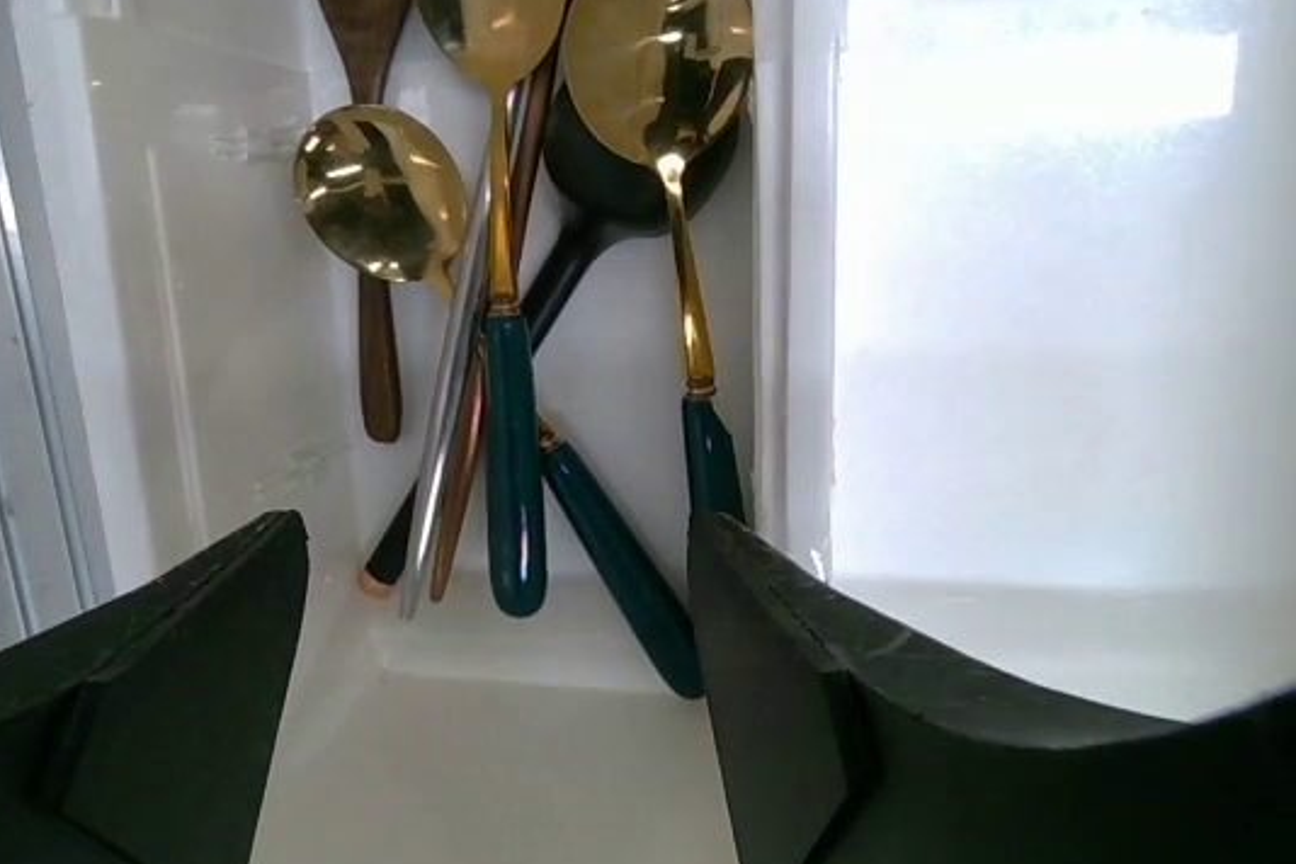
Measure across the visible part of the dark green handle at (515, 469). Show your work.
Actual size ~ 8.1 cm
Opposite edges: (513, 316), (517, 614)
Size in pixels = sqrt((517 - 513)**2 + (614 - 316)**2) = 298 px
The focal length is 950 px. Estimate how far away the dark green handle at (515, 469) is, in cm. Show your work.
Depth = focal length * actual size / size in pixels = 950 * 8.1 / 298 = 25.8 cm
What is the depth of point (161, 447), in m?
0.210
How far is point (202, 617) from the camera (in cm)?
10.6
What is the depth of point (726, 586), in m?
0.120
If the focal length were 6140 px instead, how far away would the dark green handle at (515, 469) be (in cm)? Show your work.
Depth = focal length * actual size / size in pixels = 6140 * 8.1 / 298 = 166.9 cm
